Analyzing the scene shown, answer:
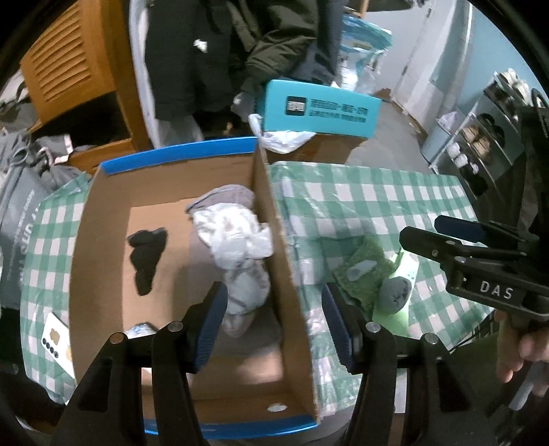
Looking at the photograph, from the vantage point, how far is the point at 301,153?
0.588 meters

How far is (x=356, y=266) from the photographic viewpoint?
0.280 m

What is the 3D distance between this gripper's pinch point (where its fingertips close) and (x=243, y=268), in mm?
71

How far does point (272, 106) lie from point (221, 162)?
28.1 cm

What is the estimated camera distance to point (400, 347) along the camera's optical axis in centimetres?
6.3

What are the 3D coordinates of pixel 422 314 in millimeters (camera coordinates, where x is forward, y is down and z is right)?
(271, 142, 253)

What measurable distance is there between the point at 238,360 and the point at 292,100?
521 millimetres

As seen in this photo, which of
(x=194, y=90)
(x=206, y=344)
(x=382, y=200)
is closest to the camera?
(x=206, y=344)

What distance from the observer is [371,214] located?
351mm

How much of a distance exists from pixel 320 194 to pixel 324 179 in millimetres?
34

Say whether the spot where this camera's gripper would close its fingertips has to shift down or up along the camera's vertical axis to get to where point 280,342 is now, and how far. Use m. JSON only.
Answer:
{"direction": "down", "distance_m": 0.097}

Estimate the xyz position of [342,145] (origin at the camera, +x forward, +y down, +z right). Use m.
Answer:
(0.594, -0.266, 0.215)

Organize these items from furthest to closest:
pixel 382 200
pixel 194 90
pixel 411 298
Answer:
pixel 194 90 → pixel 382 200 → pixel 411 298

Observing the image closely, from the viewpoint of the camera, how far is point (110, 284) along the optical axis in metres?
0.215

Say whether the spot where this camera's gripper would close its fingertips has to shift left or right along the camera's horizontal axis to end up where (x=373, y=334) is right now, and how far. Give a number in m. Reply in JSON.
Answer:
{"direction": "right", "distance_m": 0.039}

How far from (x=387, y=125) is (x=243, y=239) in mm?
1536

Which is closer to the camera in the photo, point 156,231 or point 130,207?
point 156,231

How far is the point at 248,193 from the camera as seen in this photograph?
264mm

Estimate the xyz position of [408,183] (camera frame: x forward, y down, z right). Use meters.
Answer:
(0.393, -0.107, 0.302)

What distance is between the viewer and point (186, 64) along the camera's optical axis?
34.4 centimetres

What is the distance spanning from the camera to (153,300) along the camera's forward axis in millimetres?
238

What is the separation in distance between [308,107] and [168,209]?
0.397 m

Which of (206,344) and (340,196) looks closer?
(206,344)

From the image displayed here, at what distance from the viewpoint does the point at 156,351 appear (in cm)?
5.8

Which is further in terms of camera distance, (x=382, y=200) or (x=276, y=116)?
(x=276, y=116)

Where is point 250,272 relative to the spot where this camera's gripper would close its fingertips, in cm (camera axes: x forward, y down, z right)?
(6.5, 0.4, -2.2)

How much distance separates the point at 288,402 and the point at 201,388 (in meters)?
0.107
